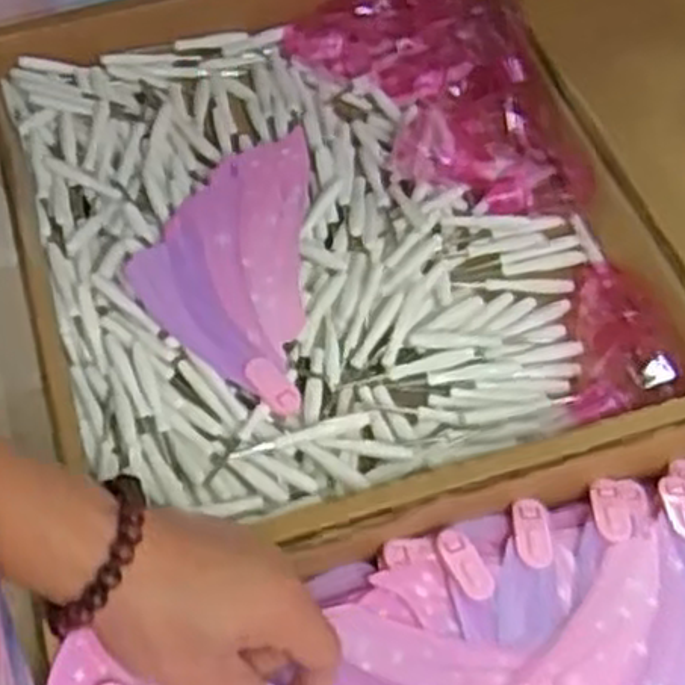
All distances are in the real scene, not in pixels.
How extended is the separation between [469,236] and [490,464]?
17.1 cm

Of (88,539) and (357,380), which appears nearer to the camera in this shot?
(88,539)

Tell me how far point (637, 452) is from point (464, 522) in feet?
0.307

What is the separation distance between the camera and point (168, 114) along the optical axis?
2.243 ft

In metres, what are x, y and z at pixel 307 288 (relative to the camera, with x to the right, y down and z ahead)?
(-0.021, -0.032, 0.623)

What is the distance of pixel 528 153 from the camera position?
0.688m

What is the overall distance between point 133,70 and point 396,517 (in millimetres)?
367

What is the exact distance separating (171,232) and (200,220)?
0.063 feet

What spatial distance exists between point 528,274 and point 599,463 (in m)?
0.147

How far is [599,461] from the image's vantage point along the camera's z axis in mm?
558

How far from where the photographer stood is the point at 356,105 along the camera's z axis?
2.335 ft

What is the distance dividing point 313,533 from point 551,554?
118 mm

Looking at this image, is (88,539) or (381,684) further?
(381,684)

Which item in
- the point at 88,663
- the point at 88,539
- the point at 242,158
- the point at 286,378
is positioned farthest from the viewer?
the point at 242,158

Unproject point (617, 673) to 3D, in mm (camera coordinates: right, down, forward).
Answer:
(118, 142, 498)

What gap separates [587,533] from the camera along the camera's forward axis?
55.5cm

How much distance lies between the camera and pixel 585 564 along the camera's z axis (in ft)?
1.777

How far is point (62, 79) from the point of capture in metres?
0.691

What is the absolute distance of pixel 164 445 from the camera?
0.565m

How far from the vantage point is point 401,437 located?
1.944 feet

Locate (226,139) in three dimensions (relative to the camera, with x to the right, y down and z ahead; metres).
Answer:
(-0.077, -0.134, 0.696)

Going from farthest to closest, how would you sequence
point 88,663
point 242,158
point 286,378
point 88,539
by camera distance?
point 242,158 → point 286,378 → point 88,663 → point 88,539

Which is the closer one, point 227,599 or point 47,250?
point 227,599
